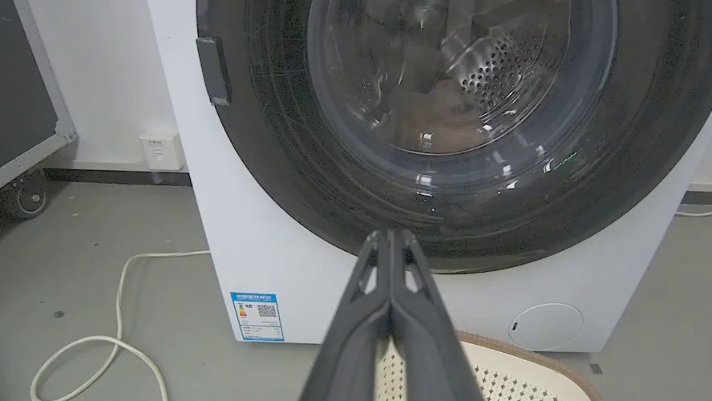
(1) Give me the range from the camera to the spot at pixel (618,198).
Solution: 399 millimetres
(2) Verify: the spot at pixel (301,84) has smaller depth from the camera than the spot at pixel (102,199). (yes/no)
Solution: yes
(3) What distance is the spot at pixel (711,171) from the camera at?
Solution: 967 millimetres
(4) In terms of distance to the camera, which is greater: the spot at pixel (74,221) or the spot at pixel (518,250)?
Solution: the spot at pixel (74,221)
